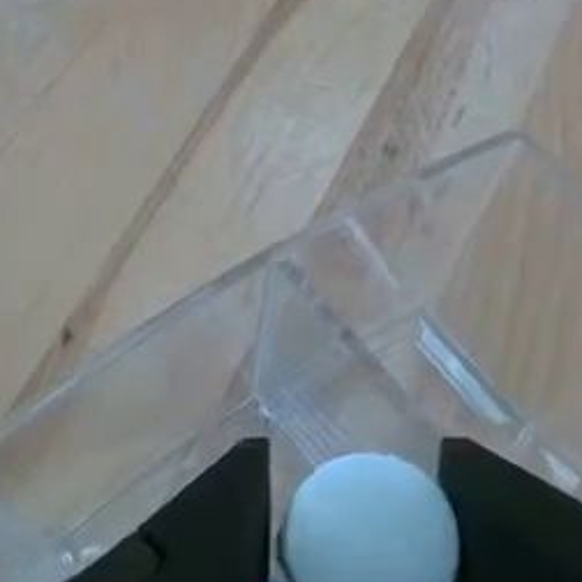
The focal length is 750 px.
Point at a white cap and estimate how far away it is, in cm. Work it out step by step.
Pixel: (372, 523)
Opposite edges: (282, 543), (456, 543)
Apparent size = 456 - 282 = 174 px
Actual size: about 2.1 cm
Distance = focal length * actual size / apparent size = 750 * 2.1 / 174 = 9.1 cm
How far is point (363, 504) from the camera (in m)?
0.091
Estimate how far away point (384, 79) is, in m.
0.254
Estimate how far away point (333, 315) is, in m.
0.220
